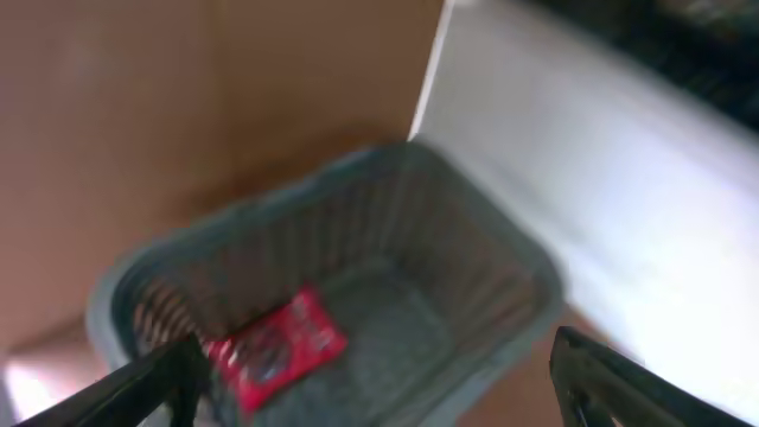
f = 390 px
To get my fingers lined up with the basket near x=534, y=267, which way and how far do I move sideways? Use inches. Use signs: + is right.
7.2

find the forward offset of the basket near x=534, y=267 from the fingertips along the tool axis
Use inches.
12.3

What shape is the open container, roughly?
Rectangular with rounded corners

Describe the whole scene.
A grey basket with slatted sides sits between a brown surface and a white panel, with a red item lying inside it. Two dark gripper fingers reach in from the bottom edge of the picture. The whole image is rather blurry.

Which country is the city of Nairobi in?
Nairobi is in Kenya.

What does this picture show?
It is a blurry view from a gripper looking down into a grey basket that holds a red item.

